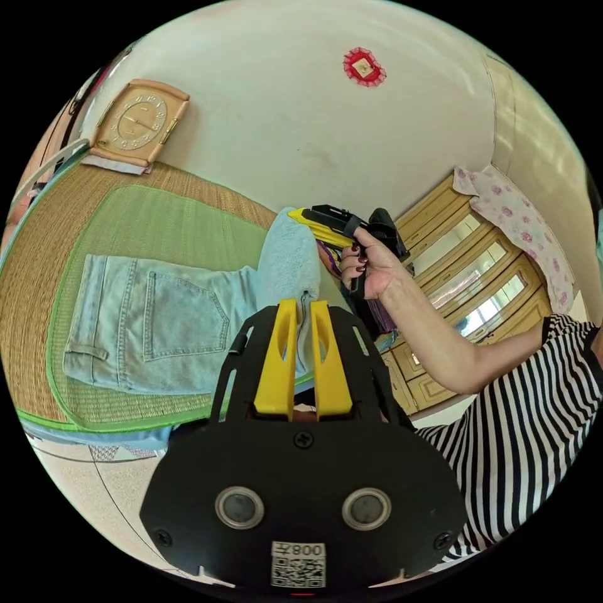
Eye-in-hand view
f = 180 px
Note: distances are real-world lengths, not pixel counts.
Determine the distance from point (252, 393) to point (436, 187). Roughly 248 cm.
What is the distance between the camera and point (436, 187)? Roughly 140 cm.
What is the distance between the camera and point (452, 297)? Roughly 143 cm.
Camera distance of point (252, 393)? Roughly 7 cm.
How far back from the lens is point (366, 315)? Roughly 104 cm.
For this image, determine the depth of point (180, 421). Roughly 23 cm.
